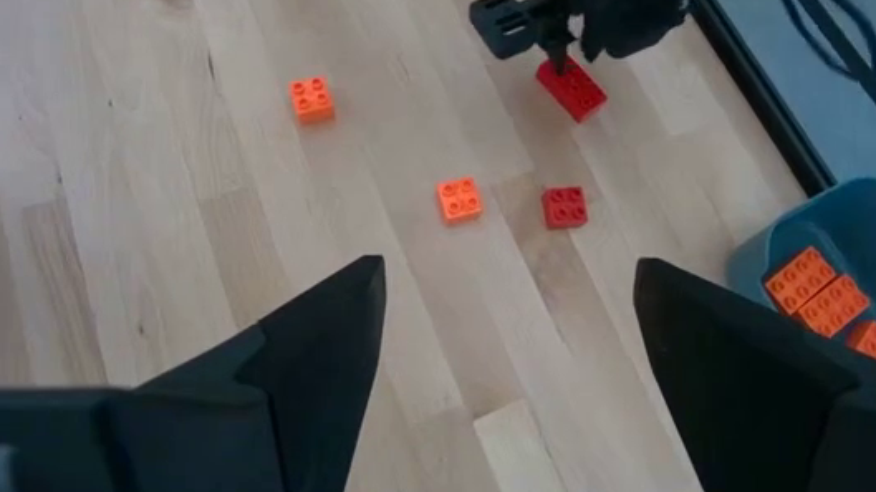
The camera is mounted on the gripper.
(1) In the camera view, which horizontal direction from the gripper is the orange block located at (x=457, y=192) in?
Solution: left
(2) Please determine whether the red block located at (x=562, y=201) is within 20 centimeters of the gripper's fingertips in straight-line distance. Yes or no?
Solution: no
